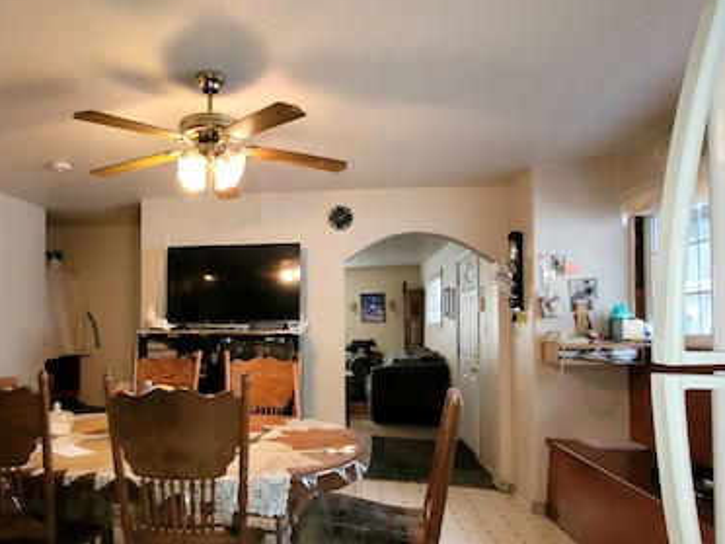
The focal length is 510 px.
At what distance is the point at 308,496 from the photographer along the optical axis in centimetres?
173

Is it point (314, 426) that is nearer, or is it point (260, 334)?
point (314, 426)

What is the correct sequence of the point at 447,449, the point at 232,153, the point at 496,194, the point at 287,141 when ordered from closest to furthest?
the point at 447,449
the point at 232,153
the point at 287,141
the point at 496,194

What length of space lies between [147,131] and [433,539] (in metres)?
1.95

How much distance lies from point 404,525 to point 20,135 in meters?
2.85

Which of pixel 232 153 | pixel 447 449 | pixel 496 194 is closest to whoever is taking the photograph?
pixel 447 449

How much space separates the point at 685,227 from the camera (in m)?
0.79

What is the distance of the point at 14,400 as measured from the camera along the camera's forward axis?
4.64 feet

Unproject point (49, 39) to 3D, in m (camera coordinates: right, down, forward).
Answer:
(-1.20, -0.89, 1.83)

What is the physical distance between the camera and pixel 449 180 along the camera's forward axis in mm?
4129

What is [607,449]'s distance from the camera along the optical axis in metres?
3.38

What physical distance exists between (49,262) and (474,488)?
447cm

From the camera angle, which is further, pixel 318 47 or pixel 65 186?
pixel 65 186

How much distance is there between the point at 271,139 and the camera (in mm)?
3032

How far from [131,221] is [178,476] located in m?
4.26

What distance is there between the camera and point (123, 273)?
16.7 ft

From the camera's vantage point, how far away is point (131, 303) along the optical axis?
16.5 feet

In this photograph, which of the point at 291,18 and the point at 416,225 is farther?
the point at 416,225

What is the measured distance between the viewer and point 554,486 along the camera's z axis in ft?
11.3

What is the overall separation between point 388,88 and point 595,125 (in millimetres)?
1312

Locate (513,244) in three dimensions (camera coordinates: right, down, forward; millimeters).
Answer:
(1029, -175, 4024)

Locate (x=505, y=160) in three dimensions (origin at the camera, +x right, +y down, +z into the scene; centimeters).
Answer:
(88, -71, 371)

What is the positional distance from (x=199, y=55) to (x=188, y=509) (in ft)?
5.63
